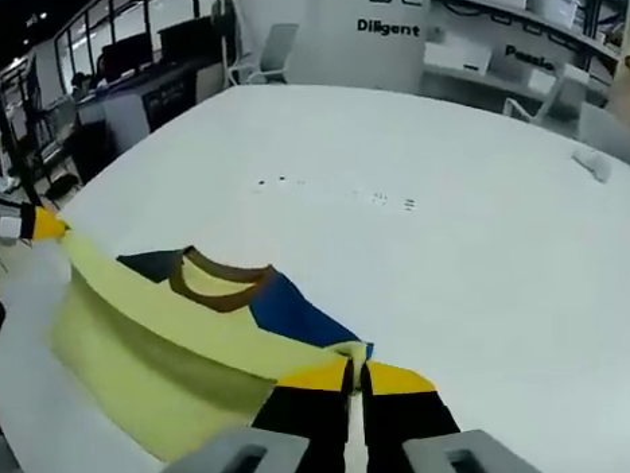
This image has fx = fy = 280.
Along the viewing direction, how far away is point (273, 174)? In m, please. Answer in JSON.
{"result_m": 0.46}
Give me the depth of point (547, 324). In m, please. Answer in JSON.
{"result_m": 0.23}
Need the farther of point (446, 232) and point (544, 377) from the camera. Answer in JSON.
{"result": "point (446, 232)"}
Give the depth of point (452, 54) relative to the camera. In m, please. Answer in JSON.
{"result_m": 1.43}
So how far away from us is point (279, 316) in this picture? In m, please. Answer in JSON.
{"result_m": 0.27}
distance from camera to point (259, 302)? In m, please. Answer in JSON.
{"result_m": 0.28}
